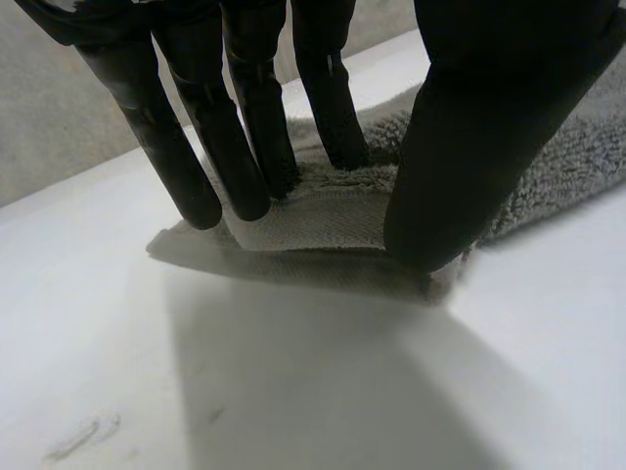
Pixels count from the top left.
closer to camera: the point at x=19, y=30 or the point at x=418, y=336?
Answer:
The point at x=418, y=336
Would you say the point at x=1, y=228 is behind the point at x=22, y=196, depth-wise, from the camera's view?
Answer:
No
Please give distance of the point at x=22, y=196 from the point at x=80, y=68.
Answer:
21.7 cm
